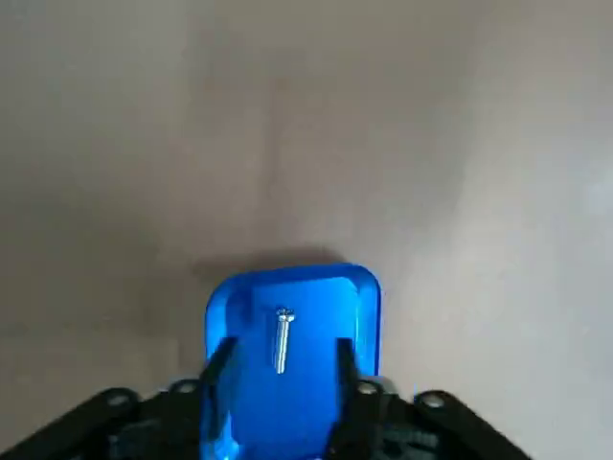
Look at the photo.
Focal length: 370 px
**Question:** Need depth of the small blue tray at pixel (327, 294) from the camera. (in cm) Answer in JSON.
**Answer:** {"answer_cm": 18.8}

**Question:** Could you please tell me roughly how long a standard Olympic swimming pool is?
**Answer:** 50 metres

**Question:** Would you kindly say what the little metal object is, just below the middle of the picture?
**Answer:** A silver screw

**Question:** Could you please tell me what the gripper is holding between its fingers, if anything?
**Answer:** Nothing, its fingers are apart

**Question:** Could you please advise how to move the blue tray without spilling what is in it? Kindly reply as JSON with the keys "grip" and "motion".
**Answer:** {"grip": "hold it firmly by the rim or sides", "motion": "keep it level and move it slowly and smoothly"}

